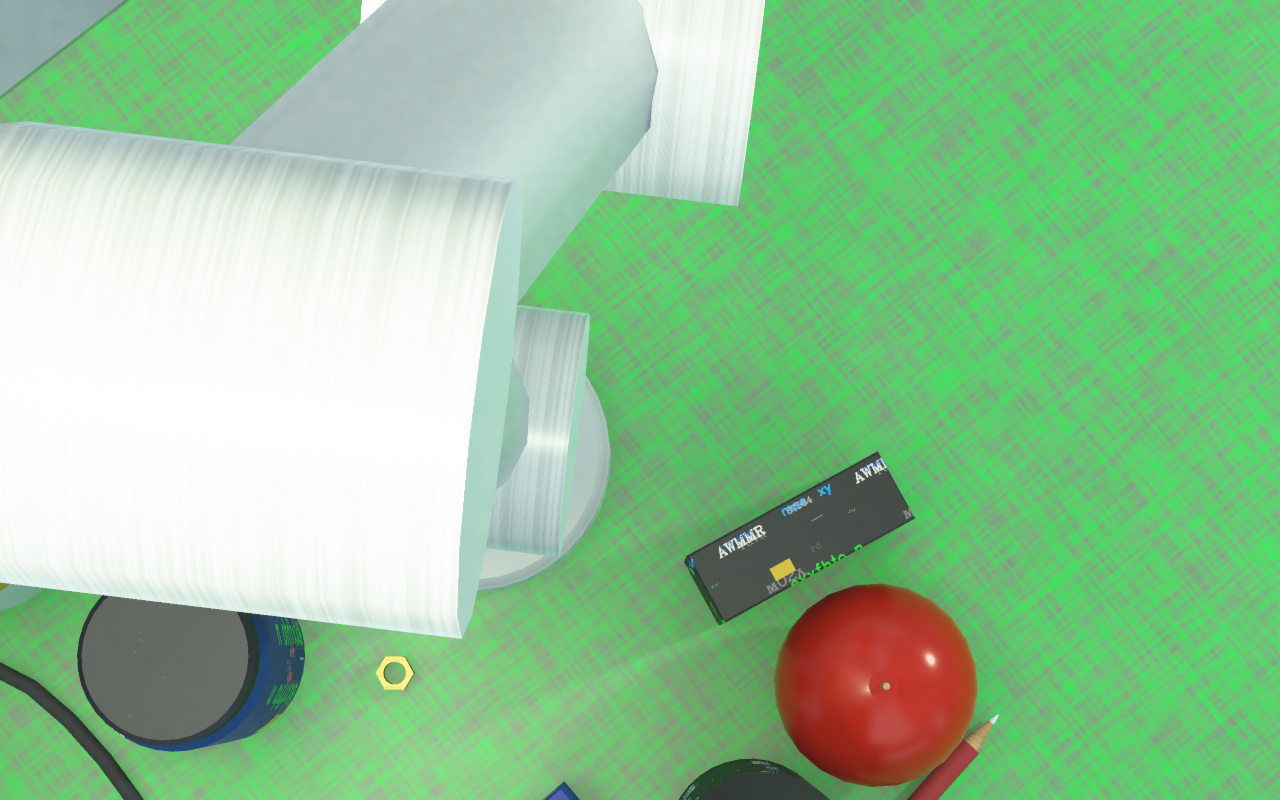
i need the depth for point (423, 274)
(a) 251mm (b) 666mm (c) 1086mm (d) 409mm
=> (d) 409mm
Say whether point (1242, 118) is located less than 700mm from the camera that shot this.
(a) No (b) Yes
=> (a) No
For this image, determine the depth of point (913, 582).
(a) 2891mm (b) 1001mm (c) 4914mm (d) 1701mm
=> (b) 1001mm
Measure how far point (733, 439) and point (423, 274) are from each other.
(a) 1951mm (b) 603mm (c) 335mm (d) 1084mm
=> (b) 603mm
